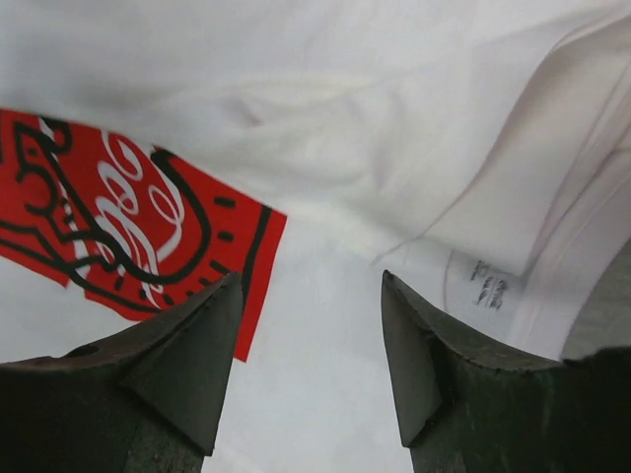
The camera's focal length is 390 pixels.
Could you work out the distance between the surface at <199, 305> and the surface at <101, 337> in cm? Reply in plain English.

Somewhere around 25.1 centimeters.

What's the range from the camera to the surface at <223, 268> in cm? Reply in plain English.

Approximately 24.6 centimeters.

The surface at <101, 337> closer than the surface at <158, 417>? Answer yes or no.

No

